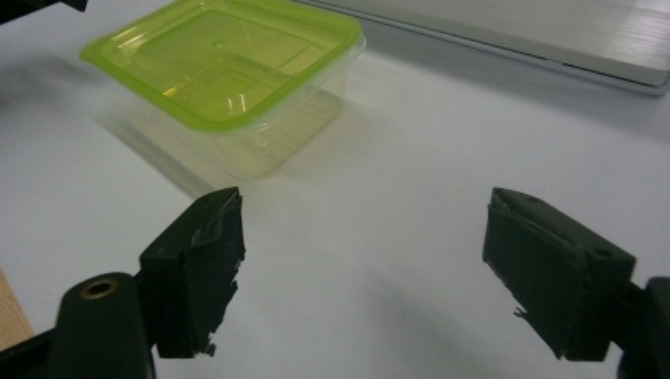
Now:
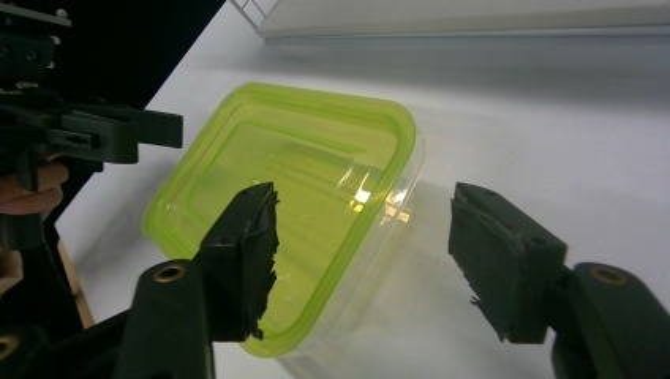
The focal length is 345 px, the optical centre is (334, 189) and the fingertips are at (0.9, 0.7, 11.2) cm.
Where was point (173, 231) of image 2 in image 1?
[119, 65]
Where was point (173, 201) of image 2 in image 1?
[124, 43]
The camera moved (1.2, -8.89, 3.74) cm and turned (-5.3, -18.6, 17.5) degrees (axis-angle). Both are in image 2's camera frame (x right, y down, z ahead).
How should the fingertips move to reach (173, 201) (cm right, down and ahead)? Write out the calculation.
Same point in image 1: (124, 43)
Lens distortion: small
Without the rotation = (124, 43) rotated by (5.3, 18.6, -17.5) degrees = (217, 76)
Shift in y = 76 - 201 = -125 px
Pixels from centre = 76 - 189 = -113 px
Depth = (focal length · move down - pixels from centre · move ahead) / shift = (345 · (-8.89) - (-113) · 3.74) / (-125) = (-3067.05 - (-422.62)) / (-125) = -2644.43 / (-125) = 21.2 cm
Right of the camera = (x - centre x) · depth / focal length = (173 - 334) · 21.2 / 345 = -9.9 cm
Down from the camera = (y - centre y) · depth / focal length = (201 - 189) · 21.2 / 345 = 0.7 cm
Offset = (right, down, depth) - fingertips = (-9.9, 0.7, 21.2) - (0.9, 0.7, 11.2) = (-10.8, 0.0, 10.0) cm
Between the fingers? no
